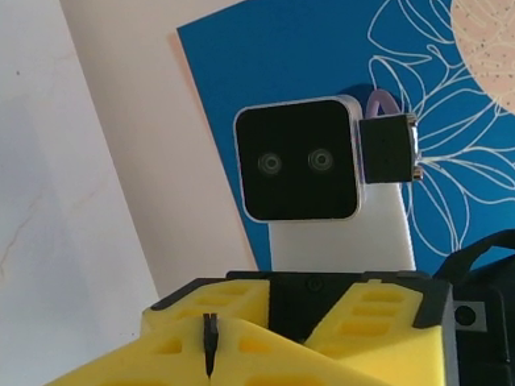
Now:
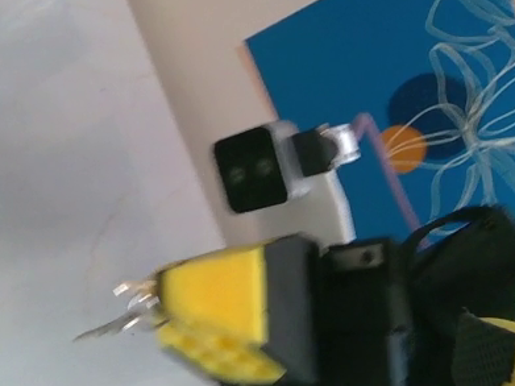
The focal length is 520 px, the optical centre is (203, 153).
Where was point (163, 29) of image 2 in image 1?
[87, 5]
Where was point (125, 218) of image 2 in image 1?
[38, 224]
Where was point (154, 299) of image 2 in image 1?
moved
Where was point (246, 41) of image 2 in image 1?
[178, 30]
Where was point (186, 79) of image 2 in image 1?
[109, 64]
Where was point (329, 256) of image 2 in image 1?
moved
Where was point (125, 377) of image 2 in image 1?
out of view
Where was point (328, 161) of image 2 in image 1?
moved
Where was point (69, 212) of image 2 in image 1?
out of view
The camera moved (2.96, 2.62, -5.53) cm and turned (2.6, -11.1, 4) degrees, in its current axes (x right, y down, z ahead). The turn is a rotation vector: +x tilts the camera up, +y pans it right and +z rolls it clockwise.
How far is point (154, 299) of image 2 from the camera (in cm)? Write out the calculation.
Match in image 1: it moved, so can't triangulate
Depth by eye ≈ 18.8 cm
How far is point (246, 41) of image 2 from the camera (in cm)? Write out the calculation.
Match in image 1: (178, 30)
Lens distortion: small
Without the rotation = (178, 30) rotated by (-2.6, 11.1, -4) degrees = (271, 52)
Shift in x = 271 - 246 = 25 px
Pixels from centre = 271 - 203 = 68 px
Depth = (focal length × move right - pixels from centre × move ahead) / shift = (520 × 2.96 - 68 × (-5.53)) / 25 = (1539.2 - (-376.04)) / 25 = 1915.24 / 25 = 76.6 cm
